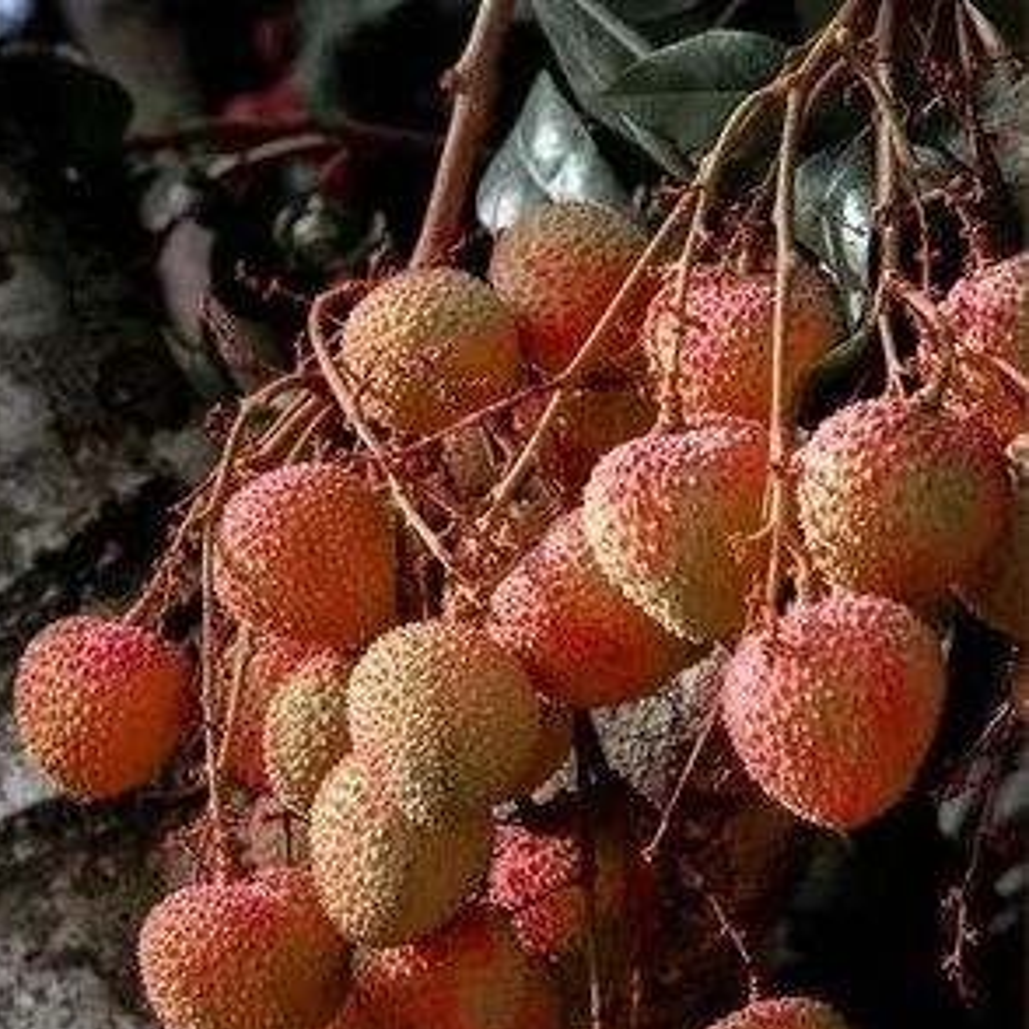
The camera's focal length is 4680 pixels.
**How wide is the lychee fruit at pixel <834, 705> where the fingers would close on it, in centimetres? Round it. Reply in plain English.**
The lychee fruit at pixel <834, 705> has a width of 3 centimetres.

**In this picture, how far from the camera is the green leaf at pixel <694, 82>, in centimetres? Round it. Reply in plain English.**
From the lens, the green leaf at pixel <694, 82> is about 80 centimetres away.

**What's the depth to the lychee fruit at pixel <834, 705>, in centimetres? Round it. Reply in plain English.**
Seen from the camera, the lychee fruit at pixel <834, 705> lies at a depth of 65 centimetres.

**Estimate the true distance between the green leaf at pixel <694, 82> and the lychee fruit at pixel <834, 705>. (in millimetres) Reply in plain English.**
A string stretched from the green leaf at pixel <694, 82> to the lychee fruit at pixel <834, 705> would measure 192 millimetres.

